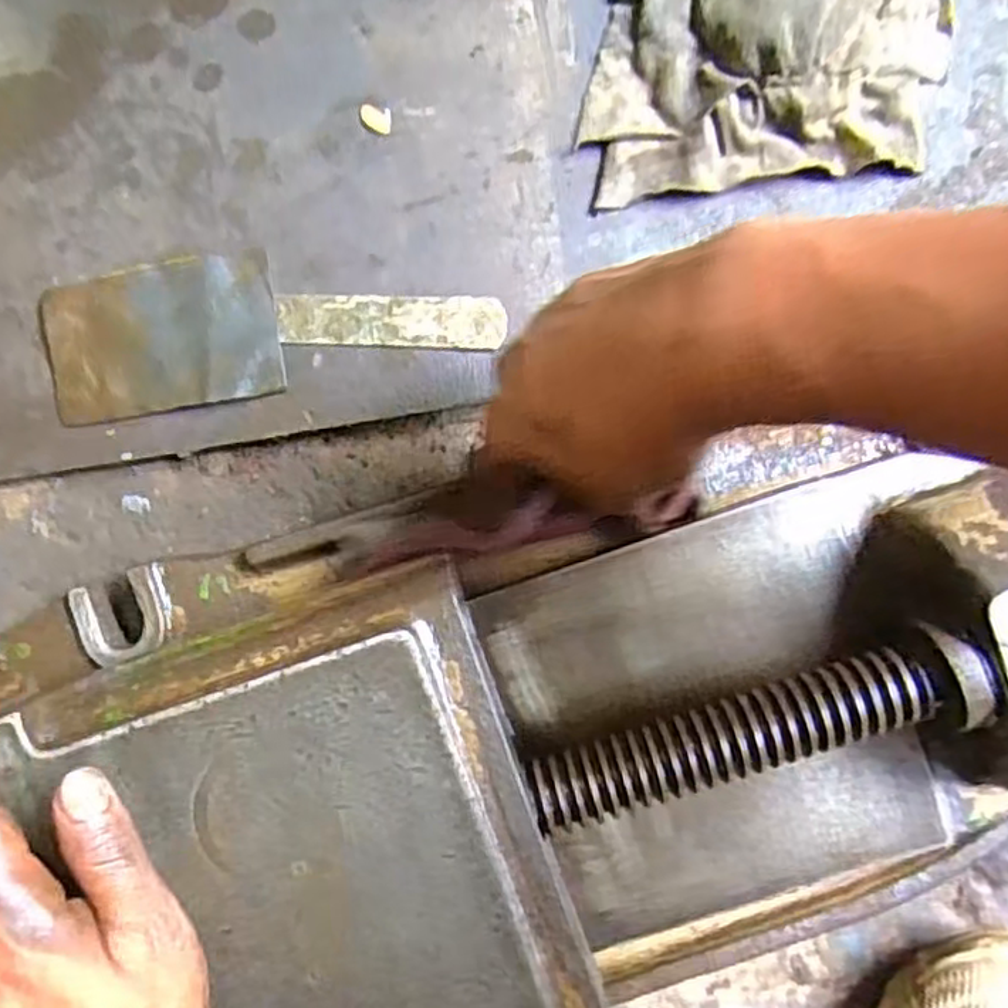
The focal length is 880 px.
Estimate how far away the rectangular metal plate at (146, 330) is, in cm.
42.9
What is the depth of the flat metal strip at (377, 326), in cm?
41.8
